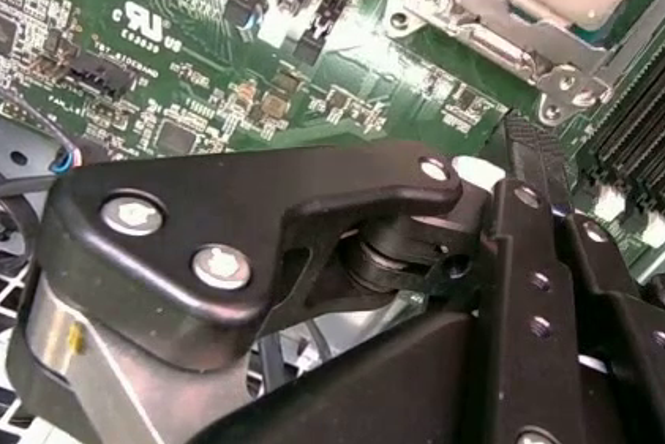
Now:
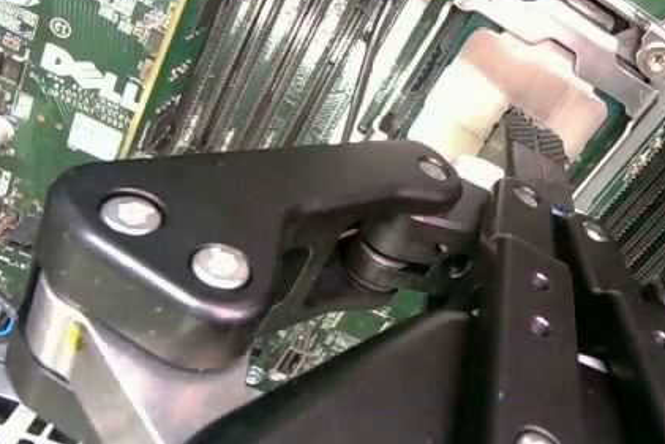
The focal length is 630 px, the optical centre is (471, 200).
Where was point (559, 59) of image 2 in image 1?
out of view
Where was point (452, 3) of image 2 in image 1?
out of view
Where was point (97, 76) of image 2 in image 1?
out of view
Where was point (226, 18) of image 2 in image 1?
out of view
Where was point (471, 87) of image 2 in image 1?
out of view
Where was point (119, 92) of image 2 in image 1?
out of view
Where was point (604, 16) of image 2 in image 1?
out of view
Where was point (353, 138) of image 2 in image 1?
out of view
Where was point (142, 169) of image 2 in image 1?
on the gripper
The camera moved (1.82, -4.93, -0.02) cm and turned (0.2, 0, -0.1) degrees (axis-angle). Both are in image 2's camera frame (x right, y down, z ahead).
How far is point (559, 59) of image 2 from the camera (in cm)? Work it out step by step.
In image 1: out of view, so can't triangulate
Depth ≈ 15.9 cm
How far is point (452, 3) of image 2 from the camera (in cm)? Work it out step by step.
In image 1: out of view, so can't triangulate
Depth ≈ 15.5 cm
